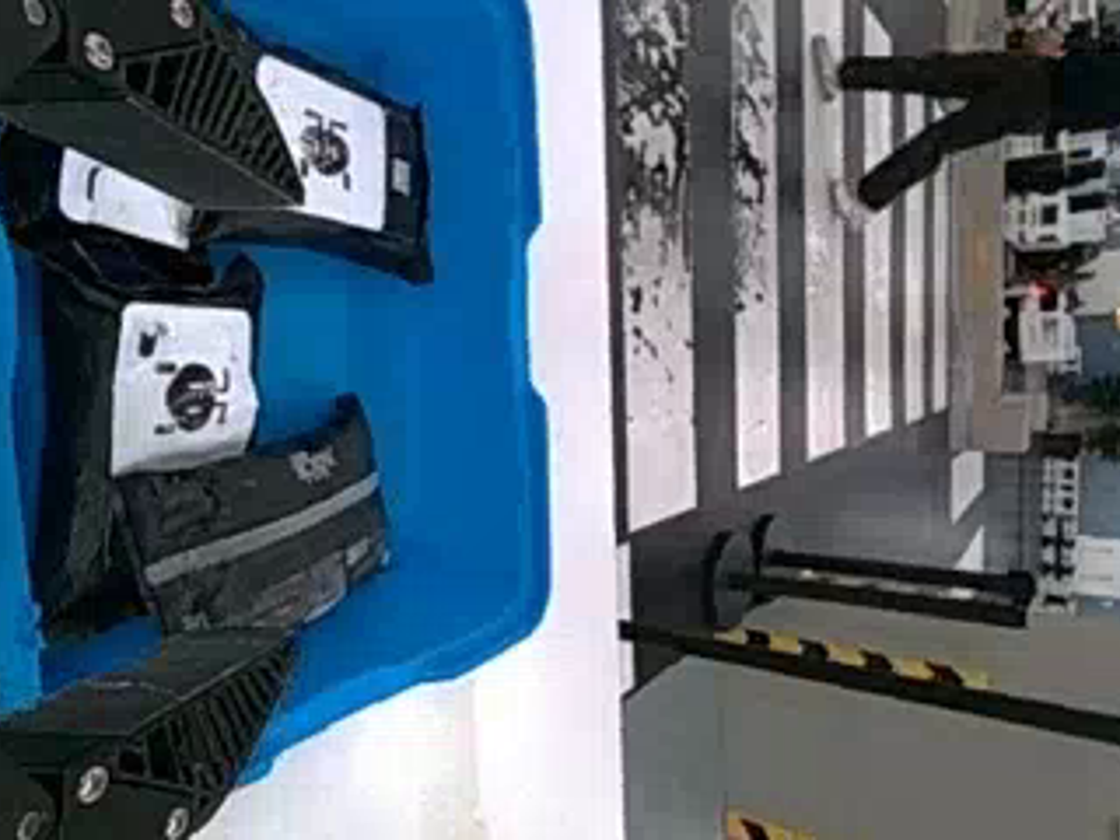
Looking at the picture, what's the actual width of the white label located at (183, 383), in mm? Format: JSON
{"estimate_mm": 48}

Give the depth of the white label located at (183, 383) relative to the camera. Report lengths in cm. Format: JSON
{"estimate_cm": 26.4}

